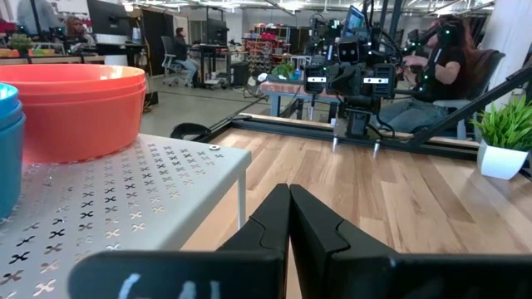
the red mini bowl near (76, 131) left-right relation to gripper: left
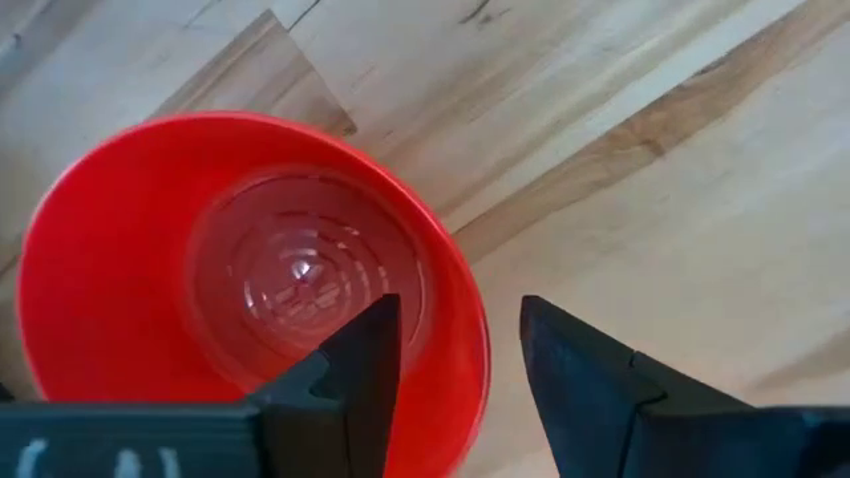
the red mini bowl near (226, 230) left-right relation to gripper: left
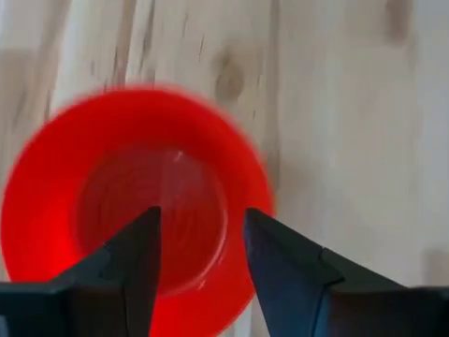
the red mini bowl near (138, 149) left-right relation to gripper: left
